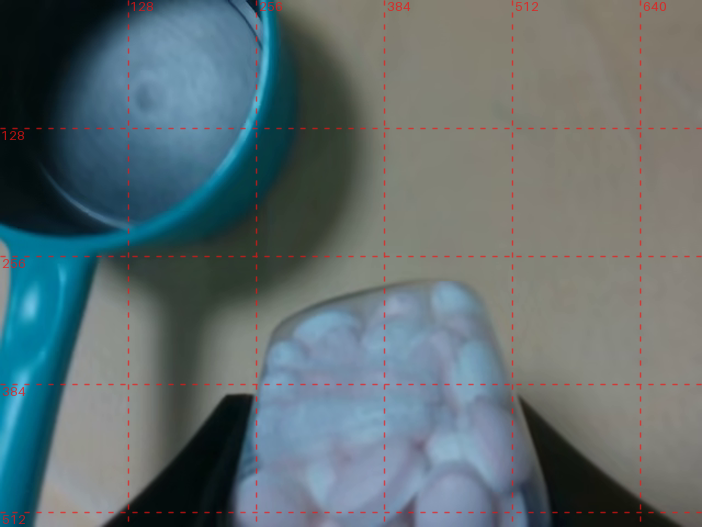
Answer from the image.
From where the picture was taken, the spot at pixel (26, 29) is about 229 mm away.
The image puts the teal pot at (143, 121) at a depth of 234 mm.
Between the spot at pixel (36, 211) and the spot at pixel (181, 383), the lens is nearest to the spot at pixel (36, 211).
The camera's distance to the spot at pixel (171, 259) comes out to 234 mm.
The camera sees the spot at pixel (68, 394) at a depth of 237 mm.
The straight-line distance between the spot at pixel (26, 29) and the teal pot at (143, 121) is 49 mm.
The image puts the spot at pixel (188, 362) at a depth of 234 mm.
